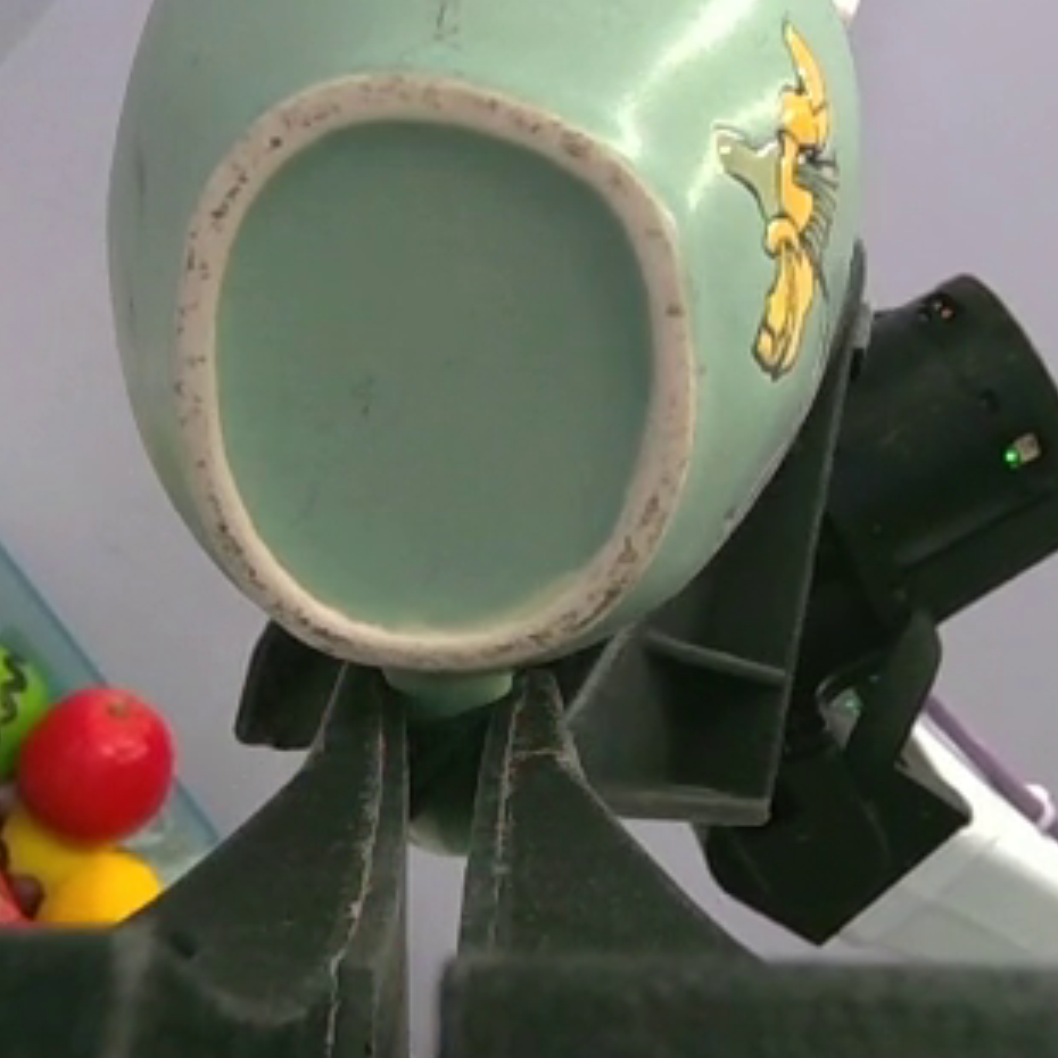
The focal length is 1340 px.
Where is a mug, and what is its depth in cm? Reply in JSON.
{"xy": [486, 179], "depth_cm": 9.3}
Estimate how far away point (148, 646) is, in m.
0.901
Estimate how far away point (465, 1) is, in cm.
9.4
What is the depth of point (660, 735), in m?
0.205
